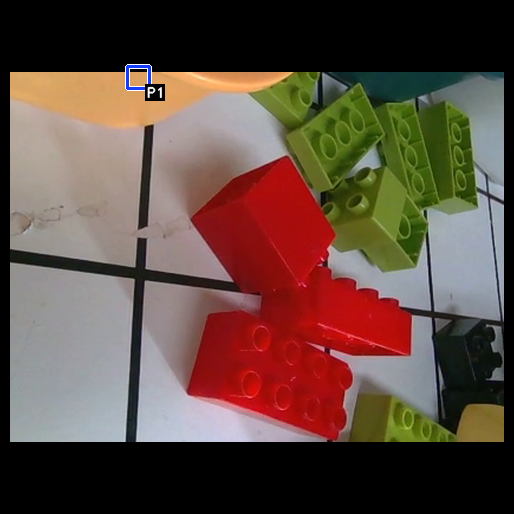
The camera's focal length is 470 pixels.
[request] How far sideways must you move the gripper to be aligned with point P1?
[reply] left by 2cm
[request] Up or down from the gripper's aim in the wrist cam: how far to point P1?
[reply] up by 6cm
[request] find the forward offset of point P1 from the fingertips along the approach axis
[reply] roughly 5cm
